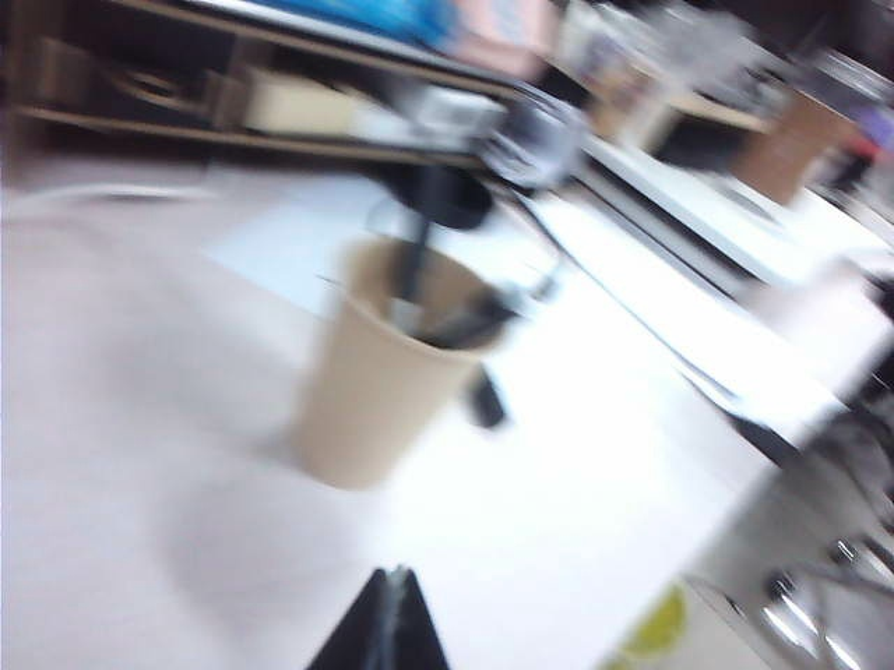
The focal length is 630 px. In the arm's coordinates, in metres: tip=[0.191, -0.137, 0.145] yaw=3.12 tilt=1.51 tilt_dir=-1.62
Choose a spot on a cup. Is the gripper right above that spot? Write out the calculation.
Cup: at (376, 377)
Where the gripper would land: below the picture
Offset right in the picture ≈ 0.001 m
Offset up in the picture ≈ 0.127 m
Picture right, in the arm's axes = (cos(yaw), sin(yaw)) = (cos(3.12), sin(3.12)) = (-1.000, 0.022)
Picture up, in the arm's axes = (-sin(yaw), cos(yaw)) = (-0.022, -1.000)
Move = offset right × picture right + offset up × picture up = 0.001 × (-1.000, 0.022) + 0.127 × (-0.022, -1.000) = (-0.004, -0.127) m
Goal = tip + move = (0.191, -0.137) + (-0.004, -0.127) = (0.187, -0.264) m
Length of the move = √((-0.004)² + (-0.127)²) = 0.127 m
Lined up (within 0.02 m)? 0.127 ≥ 0.02, so no
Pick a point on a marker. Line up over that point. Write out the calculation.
Marker: at (486, 402)
Where the gripper would land: below the picture
Offset right in the picture ≈ 0.076 m
Offset up in the picture ≈ 0.220 m
Picture right, in the arm's axes = (cos(yaw), sin(yaw)) = (cos(3.12), sin(3.12)) = (-1.000, 0.022)
Picture up, in the arm's axes = (-sin(yaw), cos(yaw)) = (-0.022, -1.000)
Move = offset right × picture right + offset up × picture up = 0.076 × (-1.000, 0.022) + 0.220 × (-0.022, -1.000) = (-0.081, -0.218) m
Goal = tip + move = (0.191, -0.137) + (-0.081, -0.218) = (0.110, -0.355) m
Length of the move = √((-0.081)² + (-0.218)²) = 0.233 m
Lined up to begin with (within 0.02 m)? 0.233 ≥ 0.02, so no
